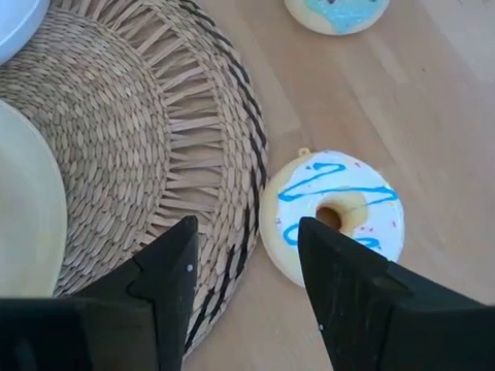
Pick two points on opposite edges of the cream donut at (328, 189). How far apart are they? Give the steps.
Real span ≈ 8.0 cm
Edges: (261, 230), (396, 194)
Span in the image = sqrt((396 - 261)^2 + (230 - 194)^2) = 140 px
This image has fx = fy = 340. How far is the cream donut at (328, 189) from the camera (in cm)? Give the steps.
Depth = focal length * real span / span in the image = 340 * 8.0 / 140 = 19.4 cm
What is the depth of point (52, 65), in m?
0.25
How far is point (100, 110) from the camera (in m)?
0.24
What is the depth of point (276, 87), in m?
0.25
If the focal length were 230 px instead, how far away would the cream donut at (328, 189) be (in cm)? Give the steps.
Depth = focal length * real span / span in the image = 230 * 8.0 / 140 = 13.1 cm
